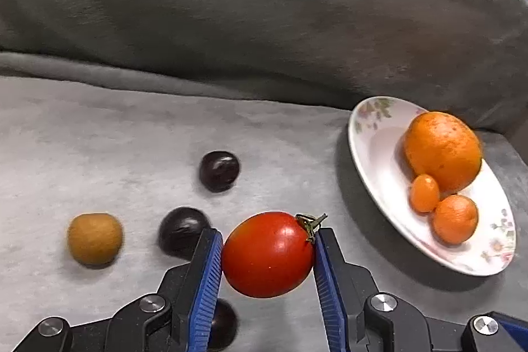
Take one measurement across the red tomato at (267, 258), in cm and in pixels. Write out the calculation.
True span ≈ 3.0 cm
Edge pixels: (248, 218), (285, 293)
Span in the image = √((285 - 248)² + (293 - 218)²) = 84 px
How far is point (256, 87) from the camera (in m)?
0.28
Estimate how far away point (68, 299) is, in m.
0.13
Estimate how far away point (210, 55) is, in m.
0.24
